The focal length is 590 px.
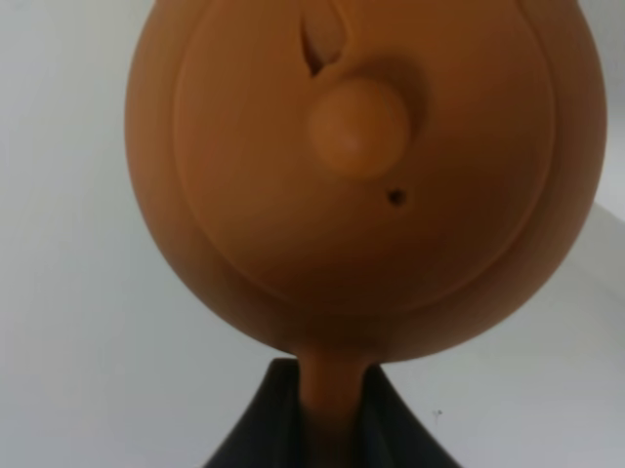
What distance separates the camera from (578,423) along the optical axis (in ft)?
0.919

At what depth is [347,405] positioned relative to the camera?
9.7cm

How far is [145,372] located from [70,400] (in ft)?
0.139

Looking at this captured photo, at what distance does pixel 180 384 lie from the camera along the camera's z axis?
11.77 inches

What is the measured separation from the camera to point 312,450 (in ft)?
0.318

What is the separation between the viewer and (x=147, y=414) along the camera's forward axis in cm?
31.0

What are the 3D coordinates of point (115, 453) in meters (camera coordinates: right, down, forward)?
(-0.103, 0.118, 0.317)

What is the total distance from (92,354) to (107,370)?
0.038 ft

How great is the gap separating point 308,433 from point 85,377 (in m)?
0.235

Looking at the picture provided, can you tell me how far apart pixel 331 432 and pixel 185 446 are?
243 millimetres

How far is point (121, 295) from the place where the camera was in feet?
0.907

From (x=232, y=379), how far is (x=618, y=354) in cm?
17.9

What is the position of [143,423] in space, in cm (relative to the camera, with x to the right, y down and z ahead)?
(-8.7, 10.1, 31.2)

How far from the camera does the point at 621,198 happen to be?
24.3 cm

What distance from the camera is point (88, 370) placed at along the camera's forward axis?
29.7cm

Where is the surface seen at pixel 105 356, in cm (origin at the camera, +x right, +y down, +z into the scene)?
(-10.0, 6.2, 29.4)

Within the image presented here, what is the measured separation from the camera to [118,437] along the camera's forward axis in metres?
0.315
